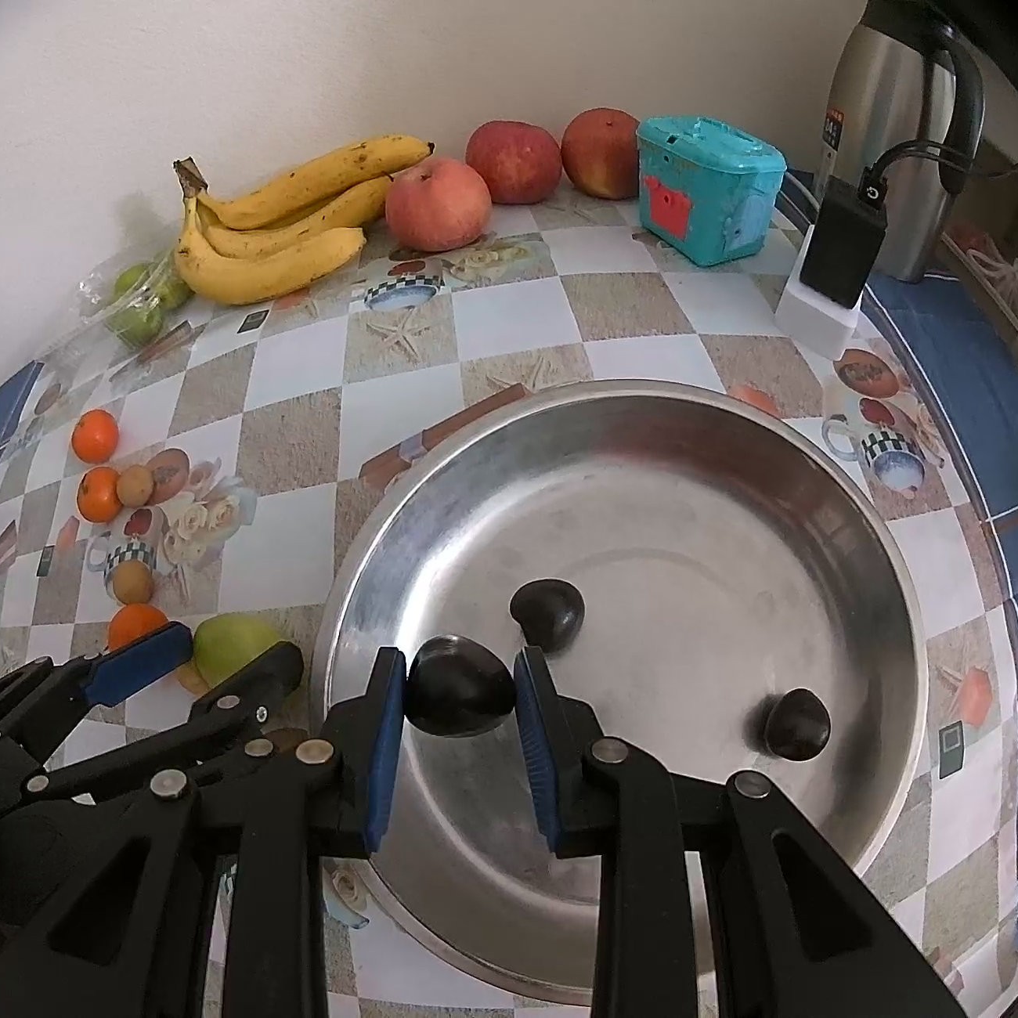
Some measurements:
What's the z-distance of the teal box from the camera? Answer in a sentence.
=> The distance from the camera to the teal box is 19 cm.
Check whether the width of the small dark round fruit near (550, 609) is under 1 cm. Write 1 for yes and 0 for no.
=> 0
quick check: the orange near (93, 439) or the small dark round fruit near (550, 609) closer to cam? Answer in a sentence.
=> Out of the orange near (93, 439) and the small dark round fruit near (550, 609), closest to the camera is the small dark round fruit.
